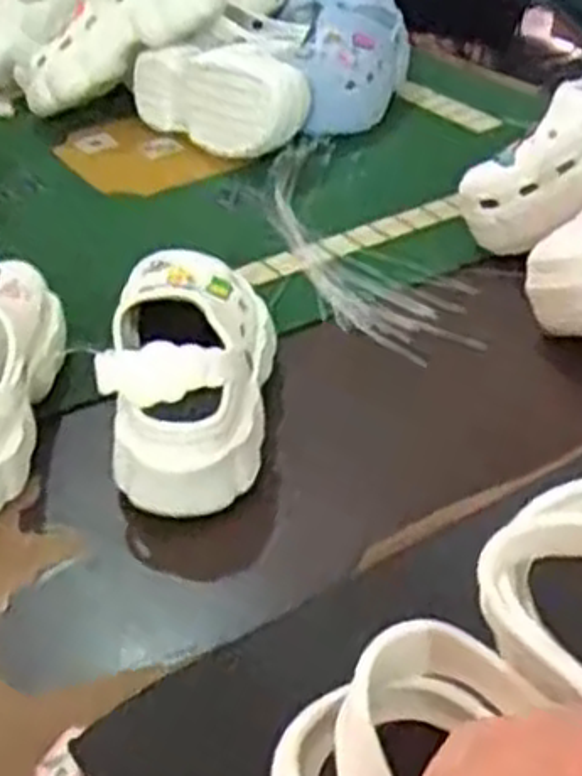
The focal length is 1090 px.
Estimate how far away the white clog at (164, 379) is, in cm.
80.9
